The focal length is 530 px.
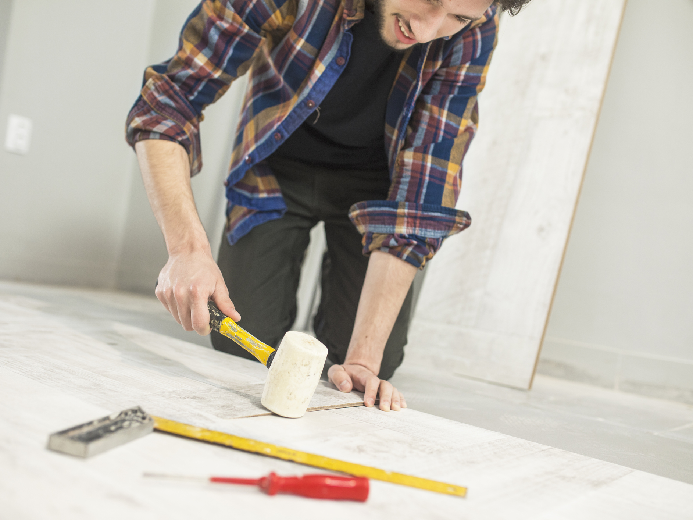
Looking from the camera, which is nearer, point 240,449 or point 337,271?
point 240,449

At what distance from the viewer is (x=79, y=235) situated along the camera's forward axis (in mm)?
2625

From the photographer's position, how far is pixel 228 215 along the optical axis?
1684 mm

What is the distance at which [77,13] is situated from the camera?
238cm

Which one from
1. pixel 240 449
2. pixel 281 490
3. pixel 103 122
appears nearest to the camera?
pixel 281 490

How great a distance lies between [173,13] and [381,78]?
5.74ft

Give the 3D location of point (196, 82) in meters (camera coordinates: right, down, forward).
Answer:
(-0.35, -0.41, 1.23)

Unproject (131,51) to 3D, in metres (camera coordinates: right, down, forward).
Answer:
(-1.08, -1.05, 2.64)

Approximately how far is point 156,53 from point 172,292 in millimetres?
2167

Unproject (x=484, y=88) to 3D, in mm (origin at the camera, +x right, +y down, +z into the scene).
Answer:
(601, -746, 2324)

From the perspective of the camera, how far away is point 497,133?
2259mm

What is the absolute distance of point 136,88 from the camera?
2683mm

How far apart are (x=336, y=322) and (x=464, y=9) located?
964 millimetres

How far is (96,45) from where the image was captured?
2.49 meters

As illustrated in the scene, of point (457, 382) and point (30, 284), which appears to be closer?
point (457, 382)

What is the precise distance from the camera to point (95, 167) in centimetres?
263

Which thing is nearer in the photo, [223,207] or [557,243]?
[557,243]

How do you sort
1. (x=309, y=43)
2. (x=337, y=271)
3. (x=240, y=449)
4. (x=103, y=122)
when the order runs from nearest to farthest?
(x=240, y=449), (x=309, y=43), (x=337, y=271), (x=103, y=122)

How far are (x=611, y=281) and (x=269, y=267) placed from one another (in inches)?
61.7

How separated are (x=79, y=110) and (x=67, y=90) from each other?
0.33ft

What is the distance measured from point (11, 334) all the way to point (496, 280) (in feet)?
5.50

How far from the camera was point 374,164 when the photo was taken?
1650 mm

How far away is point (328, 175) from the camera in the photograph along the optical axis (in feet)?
5.41
